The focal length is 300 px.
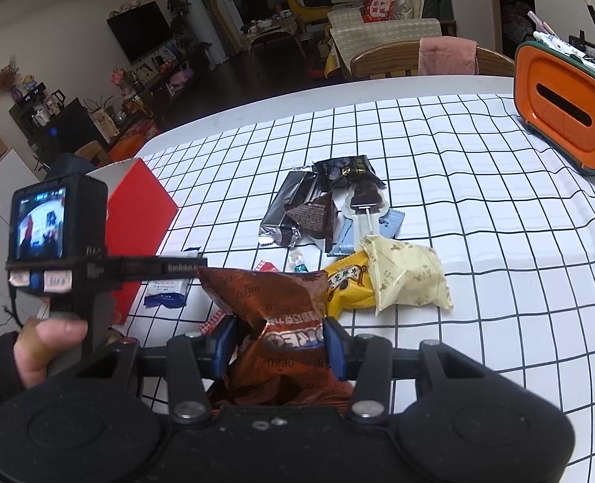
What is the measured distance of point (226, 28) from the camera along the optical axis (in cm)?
371.5

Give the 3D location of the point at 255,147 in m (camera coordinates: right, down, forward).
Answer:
(-0.070, -0.160, 0.497)

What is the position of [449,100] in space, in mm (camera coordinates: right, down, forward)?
(264, -244, 434)

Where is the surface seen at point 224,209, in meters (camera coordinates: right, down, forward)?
(-0.101, -0.046, 0.413)

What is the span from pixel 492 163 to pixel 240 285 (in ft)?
1.192

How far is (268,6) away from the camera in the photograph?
353.5cm

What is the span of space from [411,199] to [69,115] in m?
2.524

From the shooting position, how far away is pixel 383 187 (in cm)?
35.0

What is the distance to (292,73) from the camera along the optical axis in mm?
2686

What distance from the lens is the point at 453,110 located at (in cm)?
41.5

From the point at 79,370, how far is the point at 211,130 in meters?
0.625

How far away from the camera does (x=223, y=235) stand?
1.249ft

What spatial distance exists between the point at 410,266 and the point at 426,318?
0.184ft

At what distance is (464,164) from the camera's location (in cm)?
33.9

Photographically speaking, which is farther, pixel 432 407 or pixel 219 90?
pixel 219 90

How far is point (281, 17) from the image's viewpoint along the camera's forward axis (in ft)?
9.939

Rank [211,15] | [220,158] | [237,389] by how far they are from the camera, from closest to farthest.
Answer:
[237,389], [220,158], [211,15]

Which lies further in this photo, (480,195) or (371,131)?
(371,131)

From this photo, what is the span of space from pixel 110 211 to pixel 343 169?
0.922 feet

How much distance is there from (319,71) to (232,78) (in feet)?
4.535

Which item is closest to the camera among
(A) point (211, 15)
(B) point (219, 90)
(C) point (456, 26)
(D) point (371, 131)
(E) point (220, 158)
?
(D) point (371, 131)

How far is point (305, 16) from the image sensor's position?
11.536 feet

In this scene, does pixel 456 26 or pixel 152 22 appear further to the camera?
pixel 152 22
